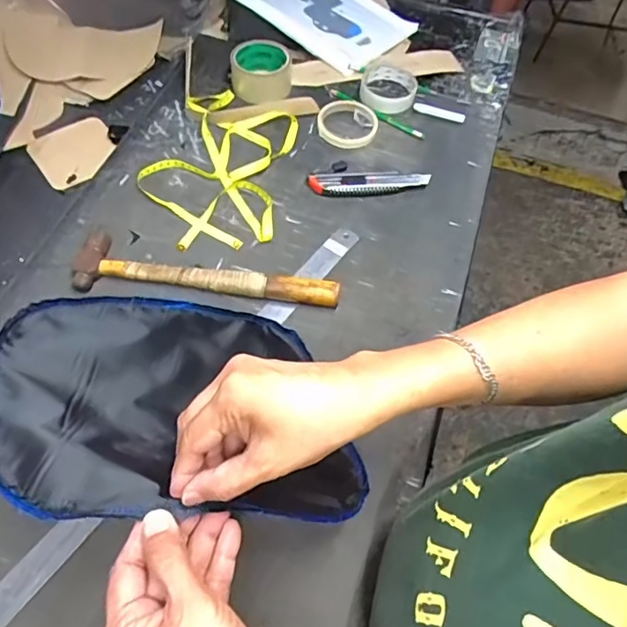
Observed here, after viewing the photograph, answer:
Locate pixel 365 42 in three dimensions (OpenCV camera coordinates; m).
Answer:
(0.089, -0.469, 0.888)

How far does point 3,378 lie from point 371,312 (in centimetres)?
37.5

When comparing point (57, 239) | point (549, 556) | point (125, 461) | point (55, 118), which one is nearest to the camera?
point (549, 556)

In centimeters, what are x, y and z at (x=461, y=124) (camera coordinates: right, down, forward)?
(22.8, -29.0, 78.8)

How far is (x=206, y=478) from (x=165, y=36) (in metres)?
0.853

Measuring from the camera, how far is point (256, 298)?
1.952 feet

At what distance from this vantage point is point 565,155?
80.02 inches

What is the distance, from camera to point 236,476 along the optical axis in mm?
311

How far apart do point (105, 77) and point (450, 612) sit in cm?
88.7

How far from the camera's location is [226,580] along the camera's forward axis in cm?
32.3

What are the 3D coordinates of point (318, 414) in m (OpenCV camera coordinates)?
(0.003, 0.061, 0.311)

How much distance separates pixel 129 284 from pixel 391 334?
31.4 centimetres

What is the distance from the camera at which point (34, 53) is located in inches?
32.85

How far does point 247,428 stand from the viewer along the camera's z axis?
0.304 metres

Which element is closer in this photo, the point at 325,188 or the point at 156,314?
the point at 156,314

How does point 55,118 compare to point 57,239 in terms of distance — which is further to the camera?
point 55,118

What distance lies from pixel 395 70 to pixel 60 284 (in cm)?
60.4

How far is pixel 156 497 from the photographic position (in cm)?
32.2

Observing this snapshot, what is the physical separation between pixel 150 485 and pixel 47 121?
2.224 feet

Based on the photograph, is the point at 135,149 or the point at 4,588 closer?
the point at 4,588

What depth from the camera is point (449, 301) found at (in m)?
0.616

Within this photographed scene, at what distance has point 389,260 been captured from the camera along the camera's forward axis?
64.2cm

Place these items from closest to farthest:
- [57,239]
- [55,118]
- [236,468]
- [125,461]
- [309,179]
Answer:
[236,468], [125,461], [57,239], [309,179], [55,118]
